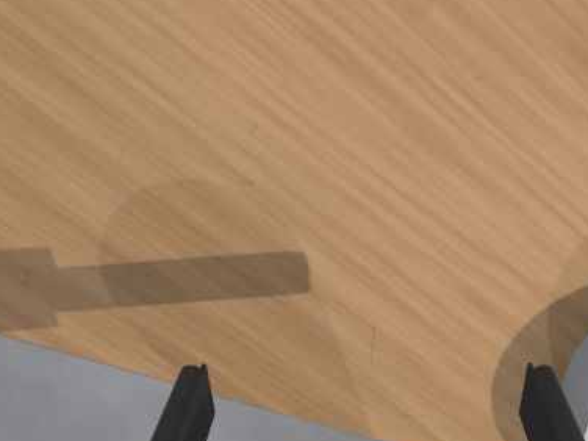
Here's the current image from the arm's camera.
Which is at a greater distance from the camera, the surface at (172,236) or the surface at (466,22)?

The surface at (172,236)

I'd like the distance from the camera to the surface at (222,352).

0.201 m

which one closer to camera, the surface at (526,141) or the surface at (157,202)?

The surface at (526,141)

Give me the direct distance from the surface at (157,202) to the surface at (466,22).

0.110 m

